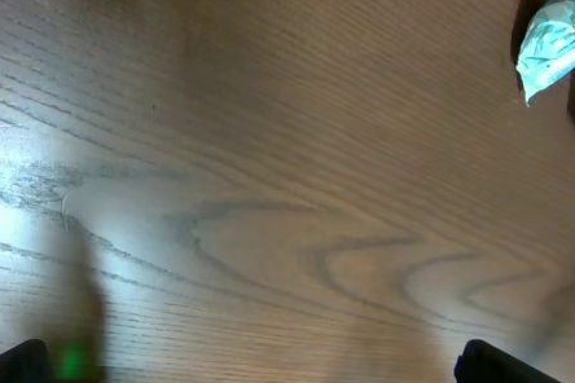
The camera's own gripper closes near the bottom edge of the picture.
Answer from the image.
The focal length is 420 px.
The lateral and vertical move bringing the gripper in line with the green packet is 0.21 m to the right and 0.07 m up.
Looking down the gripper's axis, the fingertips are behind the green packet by 0.23 m.
